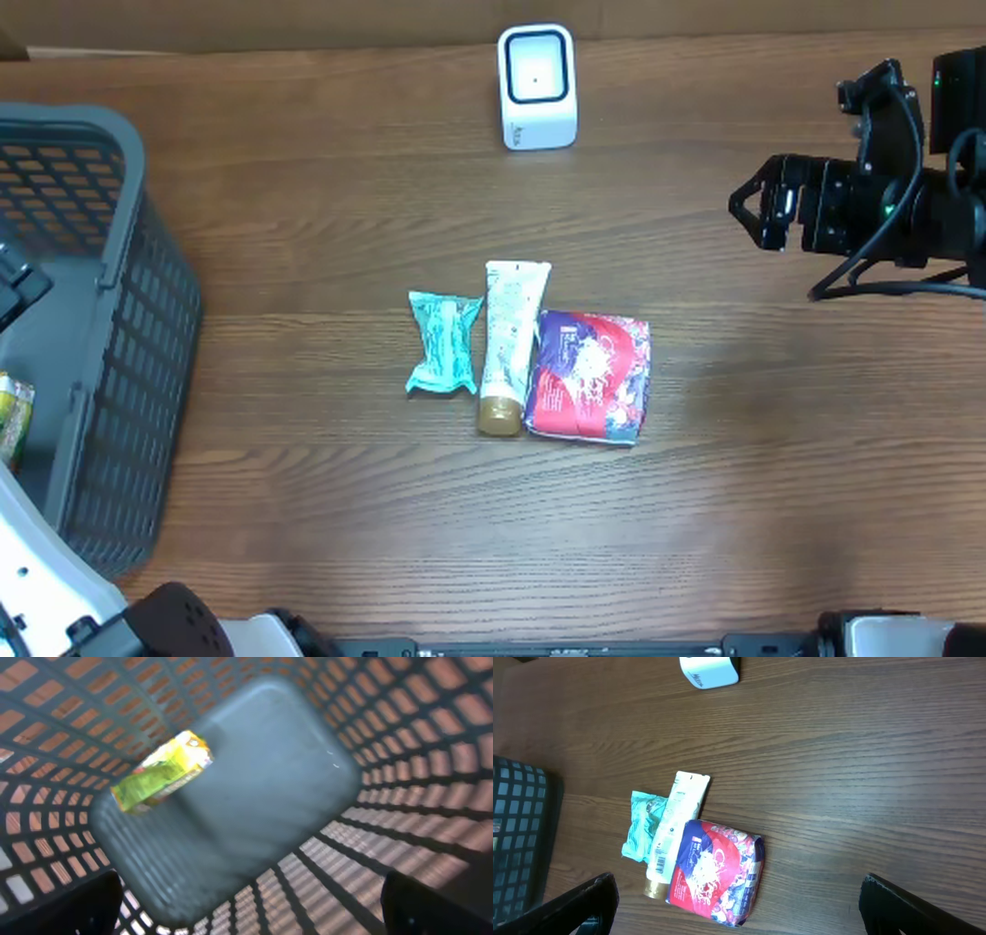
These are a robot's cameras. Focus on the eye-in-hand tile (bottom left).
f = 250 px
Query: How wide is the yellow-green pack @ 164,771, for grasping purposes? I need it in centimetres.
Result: 5.8 centimetres
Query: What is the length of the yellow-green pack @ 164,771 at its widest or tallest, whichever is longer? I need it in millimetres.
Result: 131 millimetres
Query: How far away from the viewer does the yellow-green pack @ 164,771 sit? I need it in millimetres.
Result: 313 millimetres
